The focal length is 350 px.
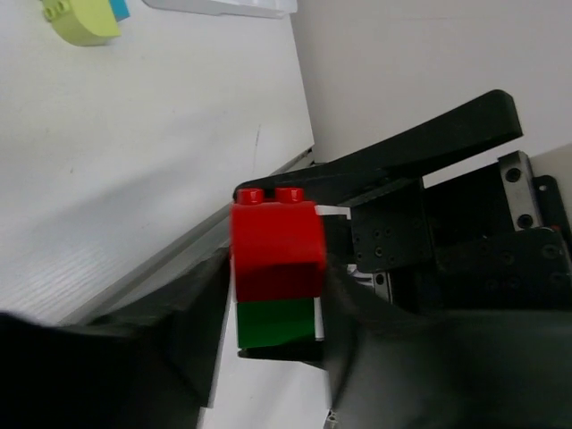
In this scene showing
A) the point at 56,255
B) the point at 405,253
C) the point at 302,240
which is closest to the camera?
the point at 302,240

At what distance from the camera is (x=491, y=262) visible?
0.15 m

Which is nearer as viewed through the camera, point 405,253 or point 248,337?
point 248,337

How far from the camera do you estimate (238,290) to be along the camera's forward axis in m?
0.12

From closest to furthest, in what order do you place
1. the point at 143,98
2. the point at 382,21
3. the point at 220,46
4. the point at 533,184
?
the point at 533,184, the point at 143,98, the point at 220,46, the point at 382,21

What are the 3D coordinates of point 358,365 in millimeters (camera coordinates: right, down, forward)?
(13, 25, 60)

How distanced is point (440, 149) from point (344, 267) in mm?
71

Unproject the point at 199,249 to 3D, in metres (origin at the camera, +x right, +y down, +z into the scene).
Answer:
(-0.112, 0.042, 0.457)

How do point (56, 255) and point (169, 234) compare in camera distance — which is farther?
point (169, 234)

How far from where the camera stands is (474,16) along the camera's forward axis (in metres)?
0.60

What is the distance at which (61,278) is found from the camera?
28.7 centimetres

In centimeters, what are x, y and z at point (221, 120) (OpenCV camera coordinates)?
(-9.0, -13.5, 48.6)

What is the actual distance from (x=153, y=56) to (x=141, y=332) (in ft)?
1.30

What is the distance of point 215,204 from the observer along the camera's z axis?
1.542 feet

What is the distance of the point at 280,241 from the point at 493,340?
9.3cm

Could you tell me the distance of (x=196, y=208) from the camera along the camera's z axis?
43.6 cm

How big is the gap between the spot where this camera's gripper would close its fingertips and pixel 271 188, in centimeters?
3.2

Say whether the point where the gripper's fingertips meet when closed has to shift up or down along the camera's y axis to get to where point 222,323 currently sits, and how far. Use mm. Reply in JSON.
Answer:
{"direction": "down", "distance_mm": 22}

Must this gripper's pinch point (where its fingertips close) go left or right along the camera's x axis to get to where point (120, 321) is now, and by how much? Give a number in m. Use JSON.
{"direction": "left", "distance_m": 0.027}

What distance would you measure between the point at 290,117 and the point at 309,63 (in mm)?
164

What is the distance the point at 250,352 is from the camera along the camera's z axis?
0.14 meters

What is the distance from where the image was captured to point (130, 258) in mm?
349

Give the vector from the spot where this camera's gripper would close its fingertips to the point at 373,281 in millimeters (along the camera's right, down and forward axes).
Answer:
(56, 20, 52)

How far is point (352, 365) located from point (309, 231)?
63mm

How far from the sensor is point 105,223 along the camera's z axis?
0.33 metres

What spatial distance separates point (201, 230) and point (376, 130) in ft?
1.54

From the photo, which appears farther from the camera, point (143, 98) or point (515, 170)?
point (143, 98)
